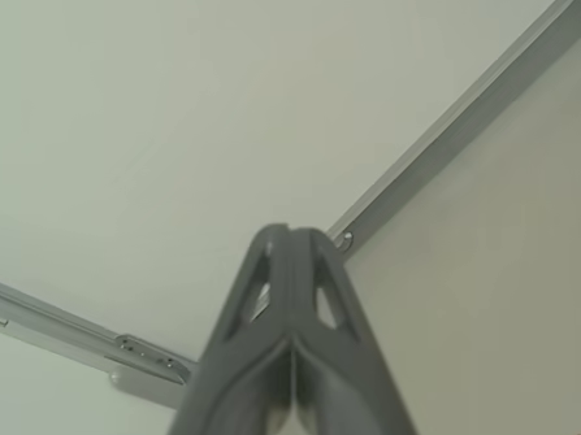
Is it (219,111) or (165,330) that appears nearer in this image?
(219,111)

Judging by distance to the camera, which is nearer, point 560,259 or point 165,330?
point 560,259

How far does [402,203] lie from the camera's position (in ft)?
3.306

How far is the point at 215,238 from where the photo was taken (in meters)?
1.009

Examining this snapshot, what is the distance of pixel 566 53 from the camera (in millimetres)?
852

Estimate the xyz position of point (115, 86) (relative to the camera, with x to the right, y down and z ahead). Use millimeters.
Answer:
(-234, -175, 840)

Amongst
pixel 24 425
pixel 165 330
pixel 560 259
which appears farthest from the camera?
pixel 165 330

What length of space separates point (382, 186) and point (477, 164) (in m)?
0.140

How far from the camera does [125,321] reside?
111.7 centimetres

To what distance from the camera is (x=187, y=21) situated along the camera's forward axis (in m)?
0.790

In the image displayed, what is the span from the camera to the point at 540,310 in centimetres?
70.4

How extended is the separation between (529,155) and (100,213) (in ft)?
2.028

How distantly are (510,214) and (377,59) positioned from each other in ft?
0.858

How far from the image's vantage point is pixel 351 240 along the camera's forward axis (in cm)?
106.1

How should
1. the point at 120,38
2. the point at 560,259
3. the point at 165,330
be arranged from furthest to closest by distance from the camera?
1. the point at 165,330
2. the point at 120,38
3. the point at 560,259

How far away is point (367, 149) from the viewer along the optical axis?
92.3 cm

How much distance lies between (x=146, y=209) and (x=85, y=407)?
0.310 metres

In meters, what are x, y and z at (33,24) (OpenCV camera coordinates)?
(-0.323, -0.243, 0.781)

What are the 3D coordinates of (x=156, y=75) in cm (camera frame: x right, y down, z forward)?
(-17.7, -18.7, 83.3)

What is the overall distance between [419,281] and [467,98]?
10.25 inches

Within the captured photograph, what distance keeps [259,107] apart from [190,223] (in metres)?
0.231

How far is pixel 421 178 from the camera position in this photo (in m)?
0.983

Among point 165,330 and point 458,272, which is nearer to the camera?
point 458,272
